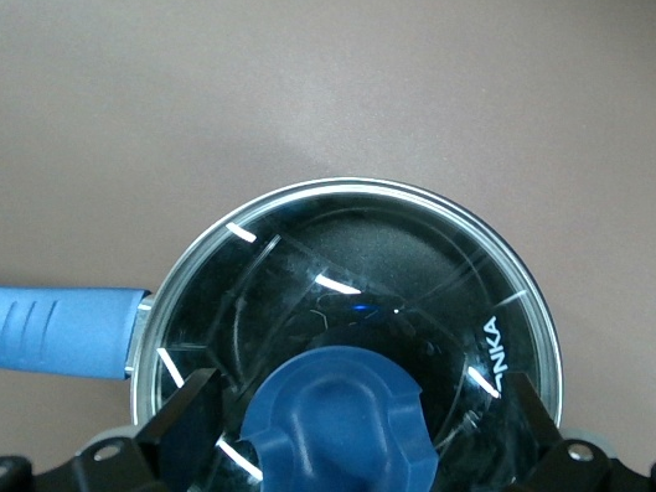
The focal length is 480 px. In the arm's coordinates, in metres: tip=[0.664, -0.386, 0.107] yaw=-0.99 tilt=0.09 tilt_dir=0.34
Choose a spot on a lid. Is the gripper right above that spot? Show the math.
Lid: pixel (377, 265)
Going straight down, the gripper lands at: (363, 381)
Error right in the picture ≈ 0.005 m
Error up in the picture ≈ 0.031 m
Picture right, in the arm's axes = (cos(yaw), sin(yaw)) = (cos(-0.99), sin(-0.99)) = (0.549, -0.836)
Picture up, in the arm's axes = (-sin(yaw), cos(yaw)) = (0.836, 0.549)
Move = error right * picture right + error up * picture up = 0.005 * (0.549, -0.836) + 0.031 * (0.836, 0.549) = (0.029, 0.013) m
New position = tip + move = (0.664, -0.386) + (0.029, 0.013) = (0.693, -0.373) m
Distance to move = sqrt(0.029^2 + 0.013^2) = 0.032 m
Lined up (within 0.02 m)? 0.032 >= 0.02, so no
